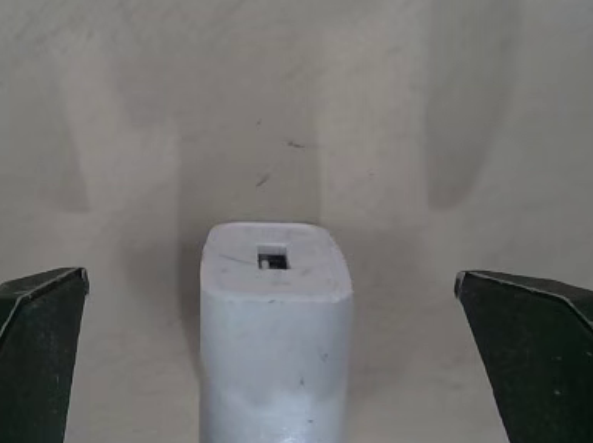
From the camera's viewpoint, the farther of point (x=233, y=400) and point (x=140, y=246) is point (x=140, y=246).
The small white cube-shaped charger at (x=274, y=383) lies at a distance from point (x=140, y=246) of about 4 cm.
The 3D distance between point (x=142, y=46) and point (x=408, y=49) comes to 4 cm.
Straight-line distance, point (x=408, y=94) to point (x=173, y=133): 4 cm.
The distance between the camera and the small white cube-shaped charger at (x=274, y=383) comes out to 9 cm.
